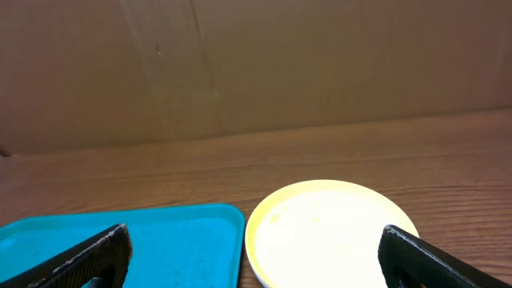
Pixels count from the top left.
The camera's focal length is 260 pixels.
From the tips of the fingers, how far forward along the approach axis is the tray at pixel (187, 237) (centimetres)? Just the number.
19.6
Is the tray at pixel (187, 237) found on the right side of the jaws from the camera's view?
no
